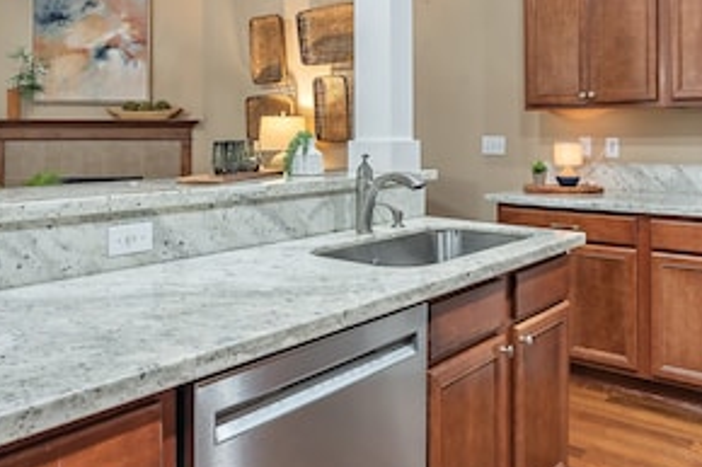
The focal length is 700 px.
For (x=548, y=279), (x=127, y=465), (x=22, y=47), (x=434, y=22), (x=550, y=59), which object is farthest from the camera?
(x=22, y=47)

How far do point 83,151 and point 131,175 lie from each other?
459mm

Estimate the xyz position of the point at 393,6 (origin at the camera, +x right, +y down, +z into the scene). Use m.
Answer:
(0.16, -0.85, 2.47)

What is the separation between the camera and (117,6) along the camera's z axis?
20.3ft

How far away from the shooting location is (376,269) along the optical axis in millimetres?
1768

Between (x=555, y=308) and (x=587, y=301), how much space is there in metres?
1.22

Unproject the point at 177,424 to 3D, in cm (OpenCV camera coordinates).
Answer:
(-27, 29, 117)

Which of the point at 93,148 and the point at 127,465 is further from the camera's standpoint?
the point at 93,148

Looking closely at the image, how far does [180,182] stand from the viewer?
7.71 ft

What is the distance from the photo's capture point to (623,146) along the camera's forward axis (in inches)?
146

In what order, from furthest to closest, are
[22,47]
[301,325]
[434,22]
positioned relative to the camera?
[22,47] > [434,22] > [301,325]

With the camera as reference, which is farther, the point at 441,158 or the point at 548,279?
the point at 441,158

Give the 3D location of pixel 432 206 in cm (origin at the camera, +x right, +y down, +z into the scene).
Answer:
(56, -20, 472)

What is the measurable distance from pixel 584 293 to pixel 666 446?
0.77m

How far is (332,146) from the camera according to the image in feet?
17.7

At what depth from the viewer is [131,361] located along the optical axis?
112cm

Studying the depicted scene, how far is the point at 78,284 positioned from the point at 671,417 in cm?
251

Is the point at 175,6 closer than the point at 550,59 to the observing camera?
No

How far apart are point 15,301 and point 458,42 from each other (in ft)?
11.4

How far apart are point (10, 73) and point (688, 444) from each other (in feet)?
19.3

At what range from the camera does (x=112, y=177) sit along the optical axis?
6.21 meters

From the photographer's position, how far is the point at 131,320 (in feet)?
4.46

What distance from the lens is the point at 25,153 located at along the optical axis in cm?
609
